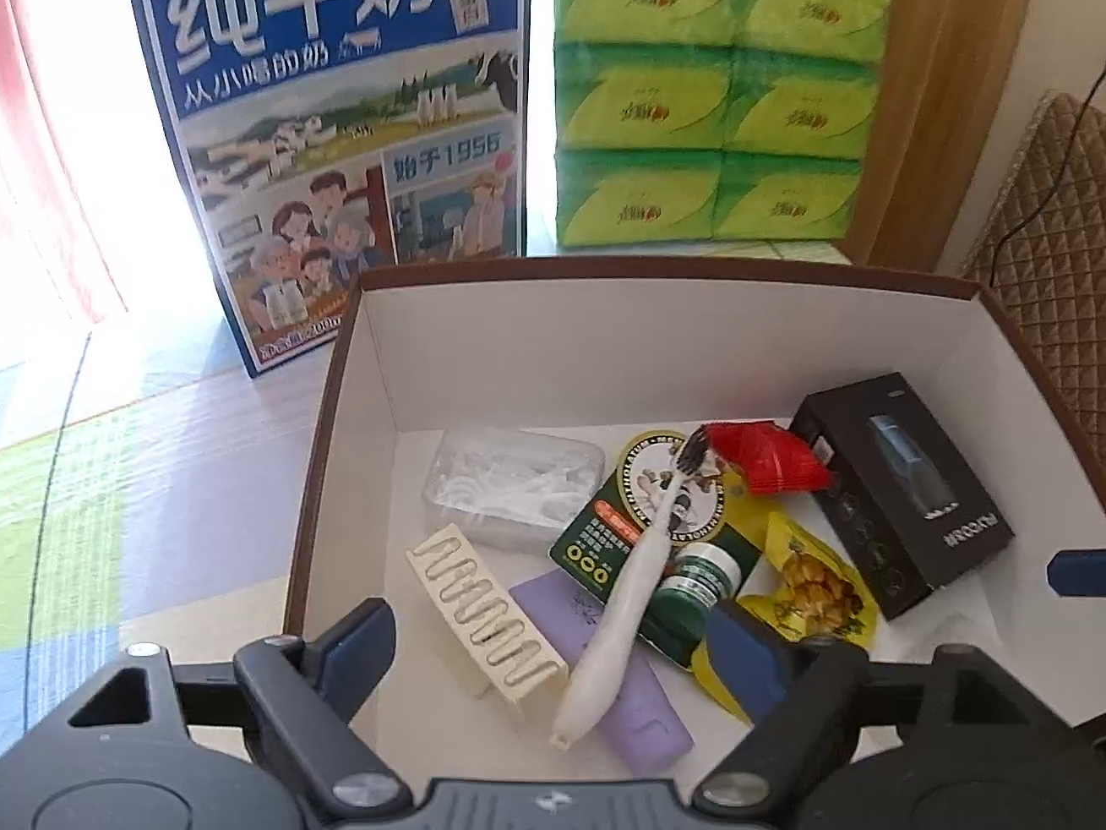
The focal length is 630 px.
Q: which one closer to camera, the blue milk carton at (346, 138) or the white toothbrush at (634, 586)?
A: the white toothbrush
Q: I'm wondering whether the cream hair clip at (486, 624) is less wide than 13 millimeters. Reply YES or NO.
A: NO
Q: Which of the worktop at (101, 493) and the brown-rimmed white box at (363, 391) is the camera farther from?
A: My answer is the worktop.
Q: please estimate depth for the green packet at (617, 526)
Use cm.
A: Roughly 30.2 centimeters from the viewpoint.
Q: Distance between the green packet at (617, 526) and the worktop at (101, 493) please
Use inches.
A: ~12.7 inches
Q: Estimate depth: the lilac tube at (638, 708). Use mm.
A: I'd estimate 252 millimeters.
